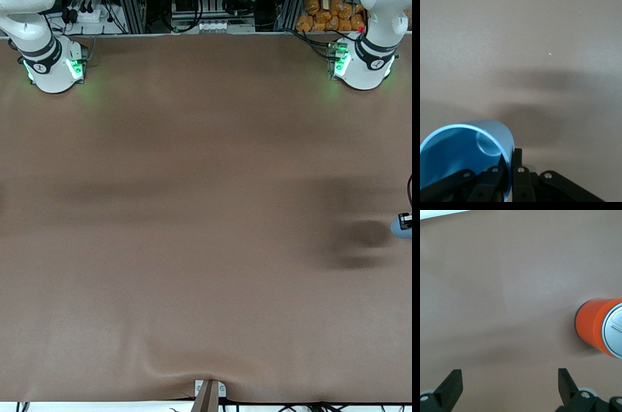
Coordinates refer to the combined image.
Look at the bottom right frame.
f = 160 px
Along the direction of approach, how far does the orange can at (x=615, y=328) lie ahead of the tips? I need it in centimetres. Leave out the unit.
27.2
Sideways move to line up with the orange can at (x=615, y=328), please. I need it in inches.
right: 10.5
